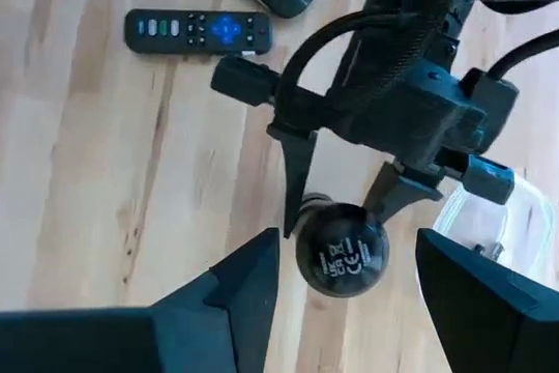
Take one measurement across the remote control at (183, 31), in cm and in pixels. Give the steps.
Actual span ≈ 14.9 cm
Edges: (124, 30), (271, 34)
Span in the image = sqrt((271 - 124)^2 + (34 - 30)^2) = 147 px
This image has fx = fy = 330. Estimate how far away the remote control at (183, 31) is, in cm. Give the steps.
Depth = focal length * actual span / span in the image = 330 * 14.9 / 147 = 33.4 cm
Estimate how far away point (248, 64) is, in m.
0.182
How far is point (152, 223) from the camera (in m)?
0.330
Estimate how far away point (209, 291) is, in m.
0.064
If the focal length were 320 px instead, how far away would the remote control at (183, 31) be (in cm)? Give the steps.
Depth = focal length * actual span / span in the image = 320 * 14.9 / 147 = 32.4 cm
